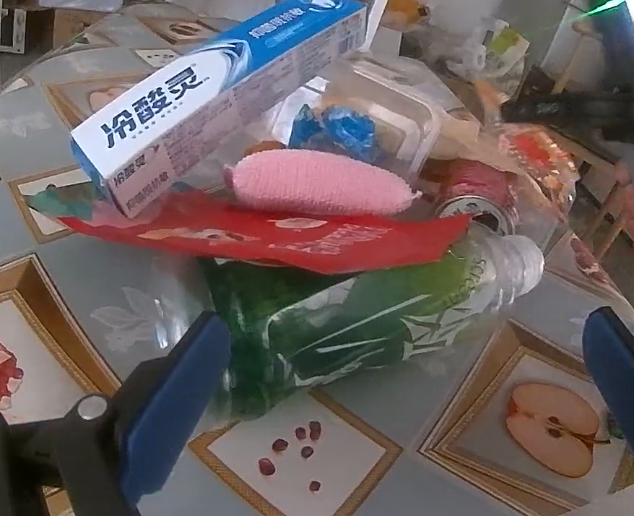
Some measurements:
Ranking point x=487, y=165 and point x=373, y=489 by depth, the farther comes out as point x=487, y=165.
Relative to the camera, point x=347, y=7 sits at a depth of 261mm.
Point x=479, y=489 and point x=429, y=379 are 69mm apart.
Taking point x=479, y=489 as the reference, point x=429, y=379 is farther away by 50mm.
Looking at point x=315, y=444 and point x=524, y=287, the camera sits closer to point x=315, y=444.
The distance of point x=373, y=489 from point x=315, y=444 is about 32mm.
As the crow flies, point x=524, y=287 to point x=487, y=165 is 103mm.
